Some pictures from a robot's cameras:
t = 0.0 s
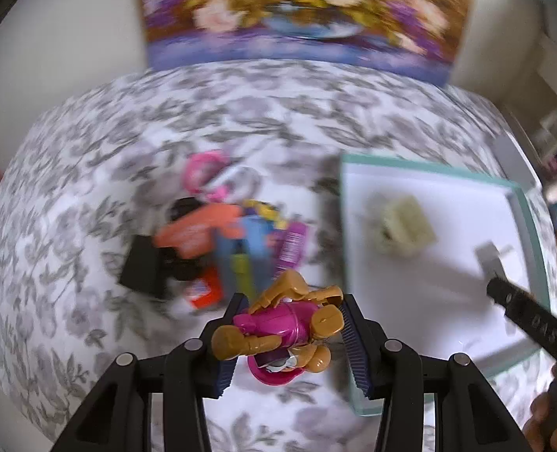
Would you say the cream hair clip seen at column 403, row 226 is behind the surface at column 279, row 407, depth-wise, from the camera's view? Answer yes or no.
yes

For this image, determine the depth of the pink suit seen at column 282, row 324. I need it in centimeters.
8.5

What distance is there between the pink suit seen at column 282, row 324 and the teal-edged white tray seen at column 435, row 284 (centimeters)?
18.7

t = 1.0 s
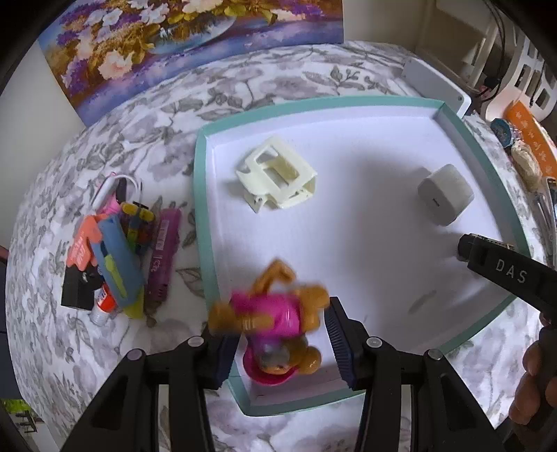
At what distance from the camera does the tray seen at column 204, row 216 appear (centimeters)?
14.6

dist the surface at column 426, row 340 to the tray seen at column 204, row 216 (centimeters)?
19.2

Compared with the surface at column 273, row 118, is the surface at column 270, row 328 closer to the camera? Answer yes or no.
yes

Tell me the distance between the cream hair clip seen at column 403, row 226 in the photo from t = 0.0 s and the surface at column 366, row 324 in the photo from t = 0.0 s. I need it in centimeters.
13.8

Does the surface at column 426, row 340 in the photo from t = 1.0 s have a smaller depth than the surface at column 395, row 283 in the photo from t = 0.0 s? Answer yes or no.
yes

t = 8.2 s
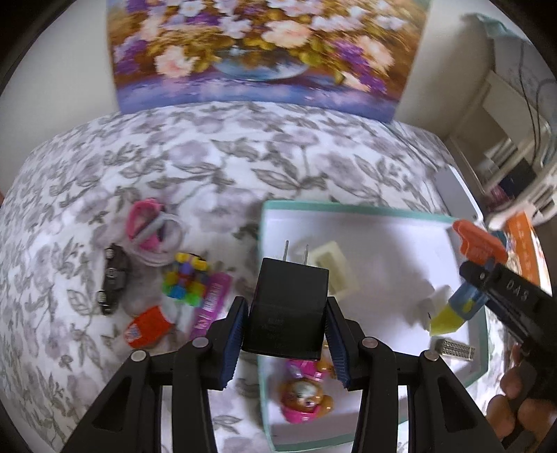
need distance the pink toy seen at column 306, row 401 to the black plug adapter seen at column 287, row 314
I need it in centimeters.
8.7

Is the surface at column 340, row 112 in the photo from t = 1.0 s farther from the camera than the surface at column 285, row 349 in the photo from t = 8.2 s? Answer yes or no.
yes

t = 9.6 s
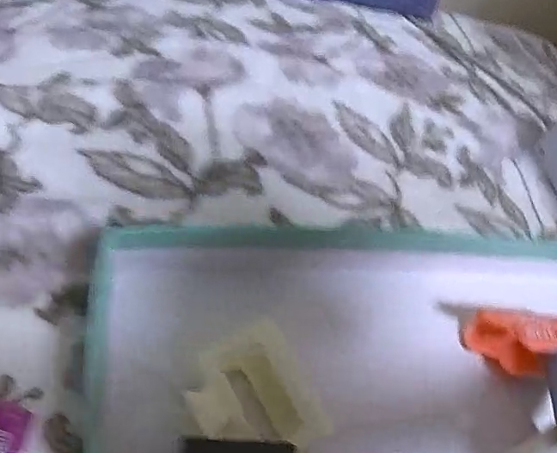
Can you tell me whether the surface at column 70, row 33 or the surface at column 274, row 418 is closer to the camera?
surface at column 274, row 418

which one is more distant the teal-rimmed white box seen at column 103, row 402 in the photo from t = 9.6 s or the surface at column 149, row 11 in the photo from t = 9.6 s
surface at column 149, row 11 in the photo from t = 9.6 s

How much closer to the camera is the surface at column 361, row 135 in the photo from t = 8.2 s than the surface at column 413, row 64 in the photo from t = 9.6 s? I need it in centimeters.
6.2

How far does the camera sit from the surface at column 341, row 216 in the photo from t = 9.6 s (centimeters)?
28.2

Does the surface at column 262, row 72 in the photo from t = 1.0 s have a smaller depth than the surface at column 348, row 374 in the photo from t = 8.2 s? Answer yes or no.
no

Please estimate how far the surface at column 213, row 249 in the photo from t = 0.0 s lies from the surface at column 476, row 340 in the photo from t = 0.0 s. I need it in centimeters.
27.2

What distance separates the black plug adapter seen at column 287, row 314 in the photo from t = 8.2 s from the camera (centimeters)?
10.8

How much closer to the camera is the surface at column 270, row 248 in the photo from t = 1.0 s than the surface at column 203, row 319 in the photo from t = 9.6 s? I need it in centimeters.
6.9

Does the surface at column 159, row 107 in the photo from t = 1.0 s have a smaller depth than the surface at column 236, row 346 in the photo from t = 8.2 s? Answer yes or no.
no

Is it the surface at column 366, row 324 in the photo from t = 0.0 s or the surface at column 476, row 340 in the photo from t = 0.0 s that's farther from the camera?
surface at column 476, row 340 in the photo from t = 0.0 s

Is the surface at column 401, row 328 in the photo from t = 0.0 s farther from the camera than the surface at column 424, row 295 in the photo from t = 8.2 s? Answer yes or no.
no

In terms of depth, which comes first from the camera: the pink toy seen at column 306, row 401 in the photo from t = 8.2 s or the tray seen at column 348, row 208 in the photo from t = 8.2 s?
pink toy

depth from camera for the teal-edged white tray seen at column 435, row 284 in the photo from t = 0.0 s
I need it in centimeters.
19.3

